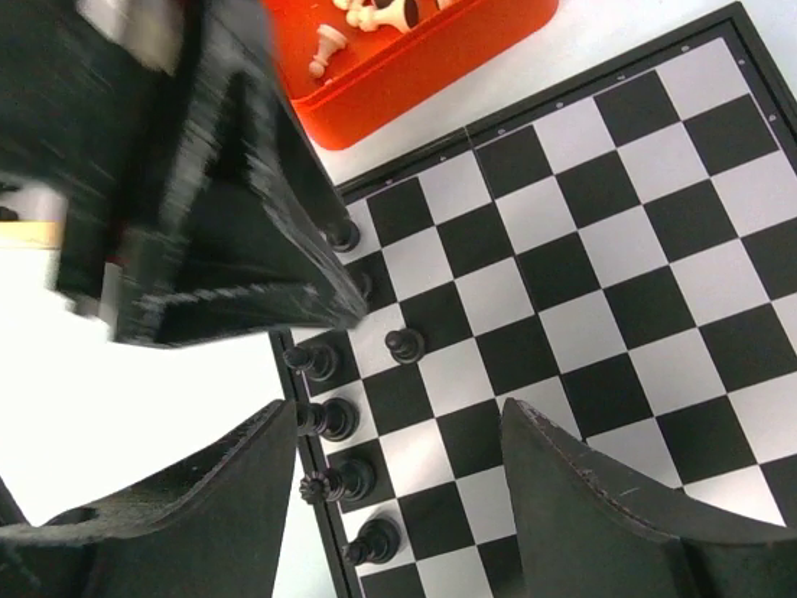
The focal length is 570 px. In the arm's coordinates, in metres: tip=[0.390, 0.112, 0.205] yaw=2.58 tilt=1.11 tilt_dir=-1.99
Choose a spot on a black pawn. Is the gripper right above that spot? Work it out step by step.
Black pawn: at (406, 344)
Where the gripper would land: (486, 436)
Error right in the picture ≈ -0.041 m
Error up in the picture ≈ 0.051 m
Picture right, in the arm's axes = (cos(yaw), sin(yaw)) = (cos(2.58), sin(2.58)) = (-0.846, 0.533)
Picture up, in the arm's axes = (-sin(yaw), cos(yaw)) = (-0.533, -0.846)
Move = error right · picture right + error up · picture up = -0.041 · (-0.846, 0.533) + 0.051 · (-0.533, -0.846) = (0.008, -0.065) m
New position = tip + move = (0.390, 0.112) + (0.008, -0.065) = (0.398, 0.047) m
Length of the move = √(0.008² + (-0.065)²) = 0.065 m
Lined up (within 0.02 m)? 0.065 ≥ 0.02, so no
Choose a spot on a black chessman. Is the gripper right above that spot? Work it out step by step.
Black chessman: at (377, 539)
Where the gripper would land: (486, 436)
Error right in the picture ≈ -0.058 m
Error up in the picture ≈ -0.054 m
Picture right, in the arm's axes = (cos(yaw), sin(yaw)) = (cos(2.58), sin(2.58)) = (-0.846, 0.533)
Picture up, in the arm's axes = (-sin(yaw), cos(yaw)) = (-0.533, -0.846)
Move = error right · picture right + error up · picture up = -0.058 · (-0.846, 0.533) + (-0.054) · (-0.533, -0.846) = (0.078, 0.015) m
New position = tip + move = (0.390, 0.112) + (0.078, 0.015) = (0.468, 0.127) m
Length of the move = √(0.078² + 0.015²) = 0.079 m
Lined up (within 0.02 m)? 0.079 ≥ 0.02, so no
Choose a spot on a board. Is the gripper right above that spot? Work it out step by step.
Board: at (621, 256)
Where the gripper would land: (486, 436)
Error right in the picture ≈ 0.075 m
Error up in the picture ≈ 0.092 m
Picture right, in the arm's axes = (cos(yaw), sin(yaw)) = (cos(2.58), sin(2.58)) = (-0.846, 0.533)
Picture up, in the arm's axes = (-sin(yaw), cos(yaw)) = (-0.533, -0.846)
Move = error right · picture right + error up · picture up = 0.075 · (-0.846, 0.533) + 0.092 · (-0.533, -0.846) = (-0.112, -0.038) m
New position = tip + move = (0.390, 0.112) + (-0.112, -0.038) = (0.278, 0.074) m
Length of the move = √((-0.112)² + (-0.038)²) = 0.118 m
Lined up (within 0.02 m)? 0.118 ≥ 0.02, so no
